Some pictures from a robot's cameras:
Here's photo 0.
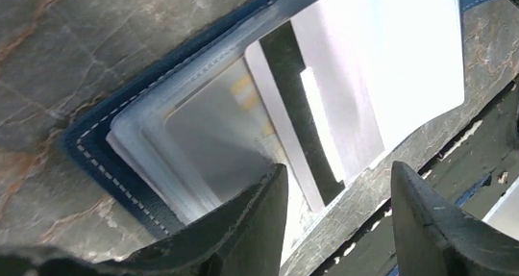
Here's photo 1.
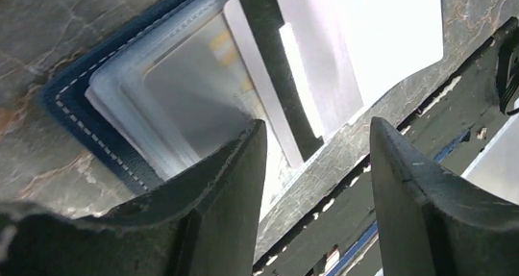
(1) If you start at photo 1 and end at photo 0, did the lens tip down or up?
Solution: up
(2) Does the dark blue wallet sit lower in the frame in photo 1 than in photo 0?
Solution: no
